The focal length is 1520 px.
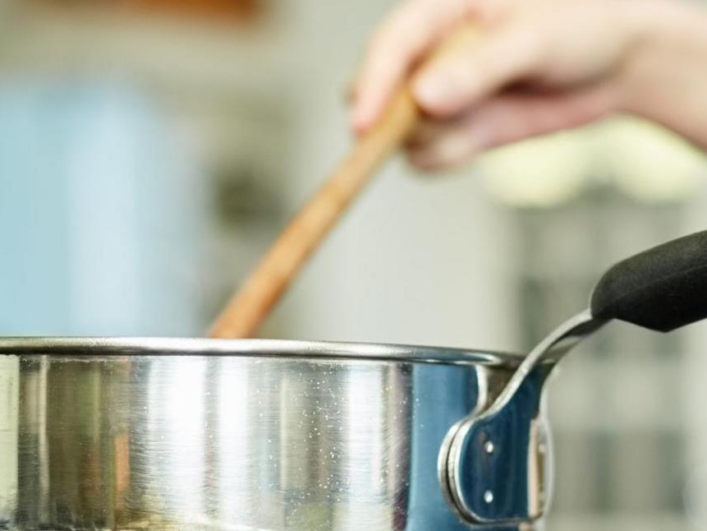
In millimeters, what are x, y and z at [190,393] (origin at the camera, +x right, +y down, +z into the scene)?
(-49, 39, 470)

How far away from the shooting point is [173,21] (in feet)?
10.9

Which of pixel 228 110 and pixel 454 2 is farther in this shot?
pixel 228 110

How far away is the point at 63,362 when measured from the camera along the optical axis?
478 millimetres

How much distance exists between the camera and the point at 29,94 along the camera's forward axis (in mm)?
2895

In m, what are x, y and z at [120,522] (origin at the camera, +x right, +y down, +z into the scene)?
(-0.07, 0.08, 0.47)

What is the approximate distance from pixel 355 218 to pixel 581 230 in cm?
58

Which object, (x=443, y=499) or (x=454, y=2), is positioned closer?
(x=443, y=499)

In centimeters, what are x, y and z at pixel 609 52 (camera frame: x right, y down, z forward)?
(13, -11, 79)

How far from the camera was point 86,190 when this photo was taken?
287 cm

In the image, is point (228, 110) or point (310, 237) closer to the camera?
point (310, 237)

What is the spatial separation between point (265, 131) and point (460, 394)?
3204 mm

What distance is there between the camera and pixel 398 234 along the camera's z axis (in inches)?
152

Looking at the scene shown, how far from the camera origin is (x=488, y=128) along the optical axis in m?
0.84

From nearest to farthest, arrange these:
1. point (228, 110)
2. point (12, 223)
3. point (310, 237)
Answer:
point (310, 237), point (12, 223), point (228, 110)

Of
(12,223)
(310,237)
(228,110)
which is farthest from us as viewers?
(228,110)

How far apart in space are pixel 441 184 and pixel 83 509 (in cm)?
333

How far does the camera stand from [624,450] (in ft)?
12.4

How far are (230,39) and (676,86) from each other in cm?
273

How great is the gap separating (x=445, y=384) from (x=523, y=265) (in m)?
3.39

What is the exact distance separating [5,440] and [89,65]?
2841 millimetres

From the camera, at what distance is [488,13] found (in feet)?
2.70

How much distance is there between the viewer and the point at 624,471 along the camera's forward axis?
3.75m
